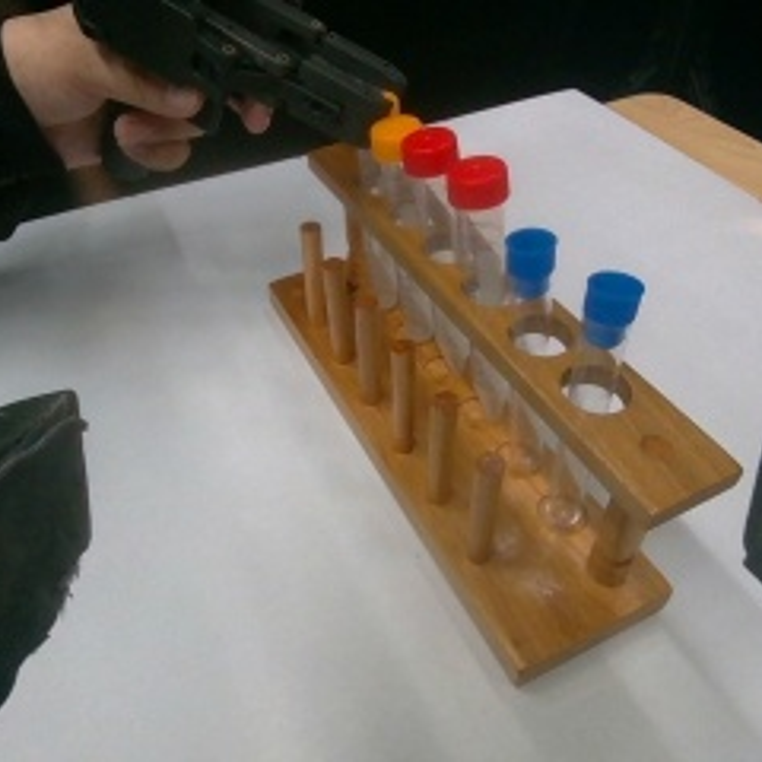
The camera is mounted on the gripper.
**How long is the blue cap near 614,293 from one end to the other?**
roughly 2 centimetres

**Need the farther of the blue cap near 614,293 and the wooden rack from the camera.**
the wooden rack

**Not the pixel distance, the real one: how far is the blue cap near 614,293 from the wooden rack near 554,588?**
roughly 11 centimetres

